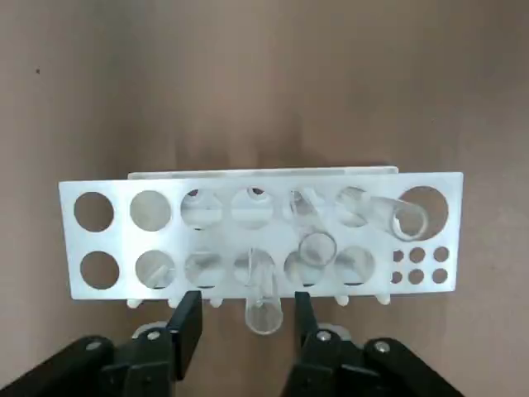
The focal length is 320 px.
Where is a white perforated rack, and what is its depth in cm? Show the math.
Position in the image: (226, 225)
Endpoints: (65, 241), (458, 233)
Size in the image = √((458 - 65)² + (241 - 233)²) = 393 px
Physical size ≈ 22.1 cm
Distance = focal length · physical size / size in the image = 320 · 22.1 / 393 = 18.0 cm
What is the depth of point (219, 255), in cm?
18.0
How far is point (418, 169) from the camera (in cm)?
26.6
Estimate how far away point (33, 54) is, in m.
0.256
